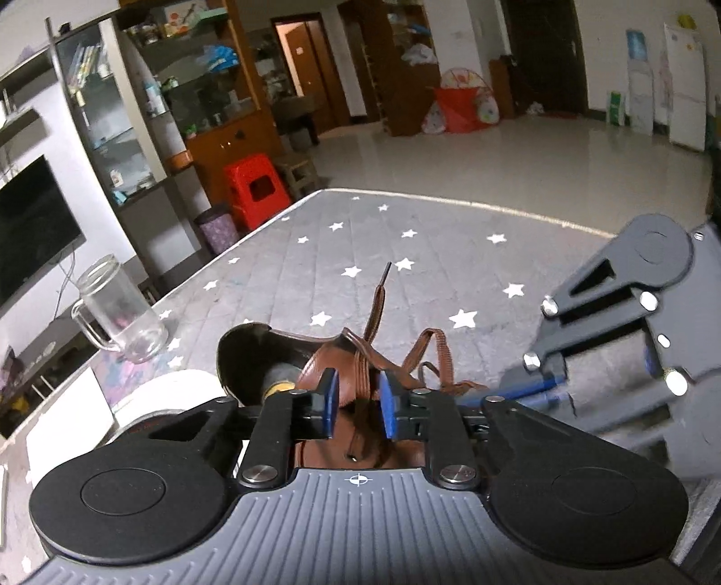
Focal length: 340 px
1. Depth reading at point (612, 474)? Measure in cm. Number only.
5
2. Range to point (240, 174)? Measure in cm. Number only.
202
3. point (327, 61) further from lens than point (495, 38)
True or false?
True.
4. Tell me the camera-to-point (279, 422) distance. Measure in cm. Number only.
8
